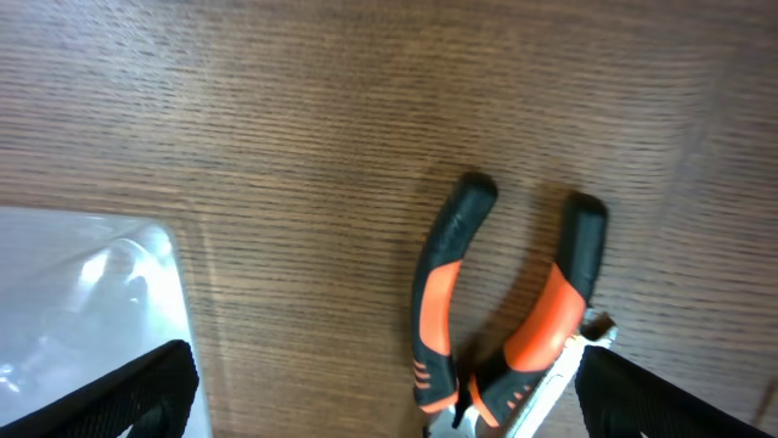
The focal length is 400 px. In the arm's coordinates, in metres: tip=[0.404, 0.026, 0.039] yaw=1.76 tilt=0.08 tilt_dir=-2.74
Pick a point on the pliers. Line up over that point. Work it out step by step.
Pliers: pixel (495, 393)
Where the gripper would land: (388, 264)
Error right in the image ≈ 0.041 m
Error up in the image ≈ -0.048 m
Image right, in the arm's axes = (cos(yaw), sin(yaw)) = (cos(1.76), sin(1.76)) = (-0.188, 0.982)
Image up, in the arm's axes = (-sin(yaw), cos(yaw)) = (-0.982, -0.188)
Move = error right * image right + error up * image up = 0.041 * (-0.188, 0.982) + (-0.048) * (-0.982, -0.188) = (0.039, 0.049) m
Goal = tip + move = (0.404, 0.026) + (0.039, 0.049) = (0.443, 0.075) m
Length of the move = sqrt(0.039^2 + 0.049^2) = 0.063 m
Lined up already (within 0.02 m)? 0.063 >= 0.02, so no
